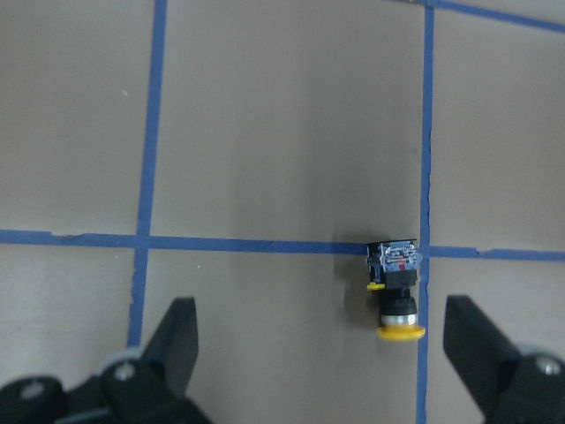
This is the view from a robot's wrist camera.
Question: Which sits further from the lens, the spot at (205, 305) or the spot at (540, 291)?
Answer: The spot at (540, 291).

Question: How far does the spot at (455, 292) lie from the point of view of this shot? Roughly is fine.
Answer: ~37 cm.

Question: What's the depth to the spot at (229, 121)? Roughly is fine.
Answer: ~34 cm.

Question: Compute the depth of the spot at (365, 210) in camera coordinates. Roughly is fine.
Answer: ~36 cm.

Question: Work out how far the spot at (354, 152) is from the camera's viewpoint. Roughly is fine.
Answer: ~36 cm.

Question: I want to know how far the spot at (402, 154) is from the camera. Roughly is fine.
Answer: ~37 cm.

